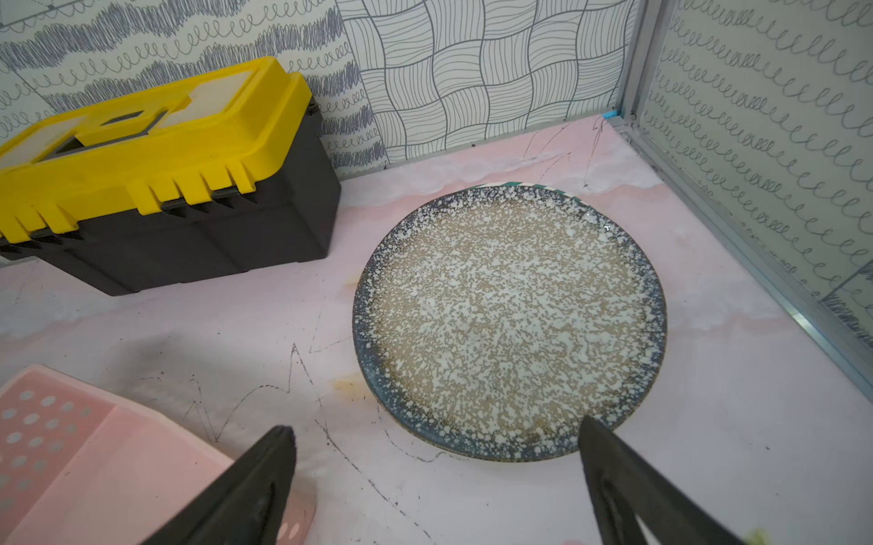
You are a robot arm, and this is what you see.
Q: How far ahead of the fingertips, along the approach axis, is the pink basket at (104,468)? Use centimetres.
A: 11.1 centimetres in the pointing direction.
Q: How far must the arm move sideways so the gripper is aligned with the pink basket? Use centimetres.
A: Estimate: 30.7 centimetres left.
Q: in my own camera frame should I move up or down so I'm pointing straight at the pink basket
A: Looks like down.
